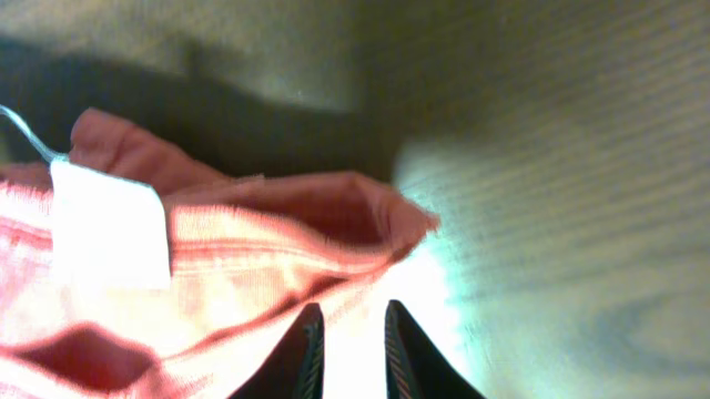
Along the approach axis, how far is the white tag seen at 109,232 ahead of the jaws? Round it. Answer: Approx. 0.04 m
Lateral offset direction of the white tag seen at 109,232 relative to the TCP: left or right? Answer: Left
